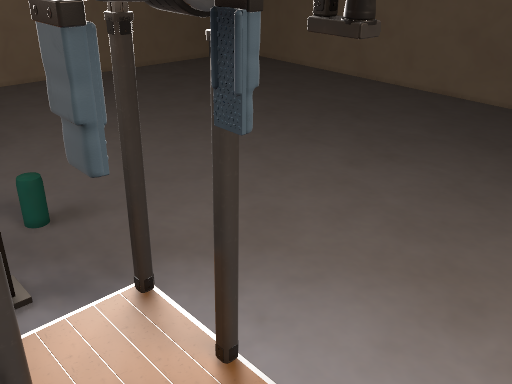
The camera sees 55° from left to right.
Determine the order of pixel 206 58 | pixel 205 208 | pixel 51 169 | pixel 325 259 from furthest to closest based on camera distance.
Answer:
1. pixel 206 58
2. pixel 51 169
3. pixel 205 208
4. pixel 325 259

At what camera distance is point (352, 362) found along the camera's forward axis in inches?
59.56

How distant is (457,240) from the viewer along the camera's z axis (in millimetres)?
2183

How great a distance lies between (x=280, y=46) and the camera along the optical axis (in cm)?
580.4

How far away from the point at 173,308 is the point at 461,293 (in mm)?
1074

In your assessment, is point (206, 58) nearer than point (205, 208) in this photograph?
No

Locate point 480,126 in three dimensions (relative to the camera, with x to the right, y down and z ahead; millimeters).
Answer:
(1686, -492, 3688)

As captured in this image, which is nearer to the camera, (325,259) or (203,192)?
(325,259)

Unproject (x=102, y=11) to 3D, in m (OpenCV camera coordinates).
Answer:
(-1.530, -1.799, 4.894)

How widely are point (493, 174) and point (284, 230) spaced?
1.433 meters

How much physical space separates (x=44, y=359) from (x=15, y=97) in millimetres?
3442

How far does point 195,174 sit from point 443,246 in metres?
1.368

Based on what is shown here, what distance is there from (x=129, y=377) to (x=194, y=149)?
2019 mm

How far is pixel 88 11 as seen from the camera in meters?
4.797

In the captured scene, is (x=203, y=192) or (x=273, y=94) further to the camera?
(x=273, y=94)

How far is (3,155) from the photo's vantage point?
2981mm

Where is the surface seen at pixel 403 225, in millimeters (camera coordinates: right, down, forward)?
(690, 157, 2296)

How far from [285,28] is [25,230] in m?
4.270

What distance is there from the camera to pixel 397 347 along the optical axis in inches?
62.01

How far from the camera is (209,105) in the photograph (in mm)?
4057

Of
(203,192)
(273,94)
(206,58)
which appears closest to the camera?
(203,192)

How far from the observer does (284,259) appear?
2.019 metres

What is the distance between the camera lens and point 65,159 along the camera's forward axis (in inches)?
115.87
